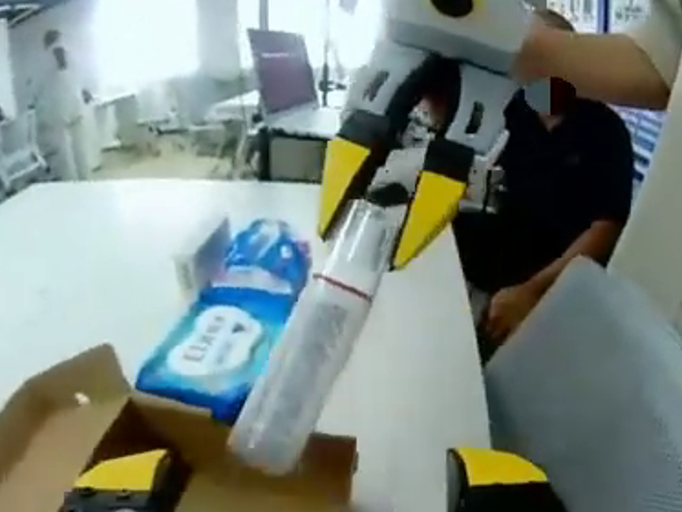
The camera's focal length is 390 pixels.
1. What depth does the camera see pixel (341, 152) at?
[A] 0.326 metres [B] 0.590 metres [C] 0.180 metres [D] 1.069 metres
C
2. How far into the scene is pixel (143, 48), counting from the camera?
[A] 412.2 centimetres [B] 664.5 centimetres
A
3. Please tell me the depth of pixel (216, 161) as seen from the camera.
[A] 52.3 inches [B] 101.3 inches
B
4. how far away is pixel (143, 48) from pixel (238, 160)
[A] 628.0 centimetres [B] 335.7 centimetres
B
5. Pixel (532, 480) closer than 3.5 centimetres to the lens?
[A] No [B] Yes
A
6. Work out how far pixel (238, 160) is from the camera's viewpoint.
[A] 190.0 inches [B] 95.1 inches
B
